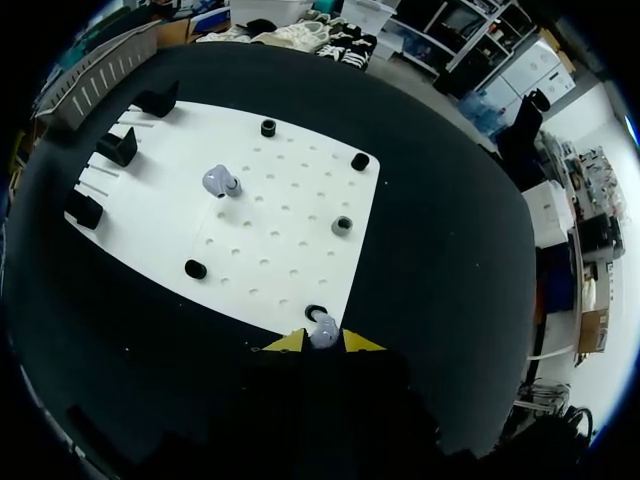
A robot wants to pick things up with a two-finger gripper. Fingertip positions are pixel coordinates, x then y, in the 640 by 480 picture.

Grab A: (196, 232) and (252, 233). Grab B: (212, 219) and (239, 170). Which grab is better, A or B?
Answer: B

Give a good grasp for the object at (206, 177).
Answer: [[207, 226], [243, 164]]

